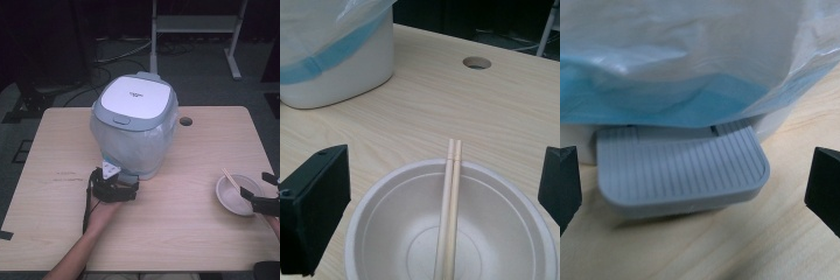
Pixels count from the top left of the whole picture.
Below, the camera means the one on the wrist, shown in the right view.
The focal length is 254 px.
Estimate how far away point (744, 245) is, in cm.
11.3
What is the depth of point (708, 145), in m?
0.11
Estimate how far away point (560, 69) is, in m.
0.07
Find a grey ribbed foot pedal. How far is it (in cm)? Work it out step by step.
Pixel: (680, 169)
Edges: (597, 174), (769, 165)
Size in the image = sqrt((769 - 597)^2 + (174 - 165)^2) = 172 px
Actual size: about 6.9 cm
Depth = focal length * actual size / size in the image = 254 * 6.9 / 172 = 10.2 cm
